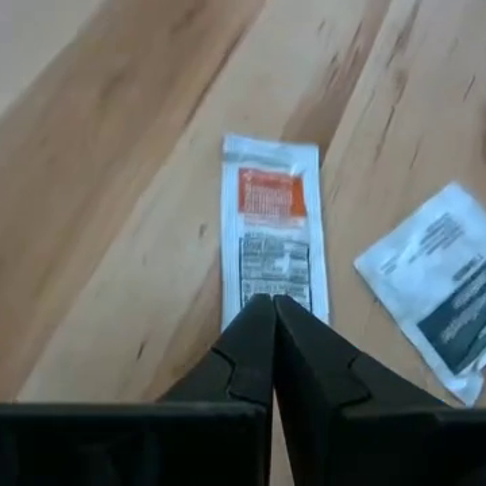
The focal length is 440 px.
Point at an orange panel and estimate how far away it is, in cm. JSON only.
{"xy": [270, 192], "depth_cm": 13.4}
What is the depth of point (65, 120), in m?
0.12
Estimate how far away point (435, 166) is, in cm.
15.9
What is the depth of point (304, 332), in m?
0.08
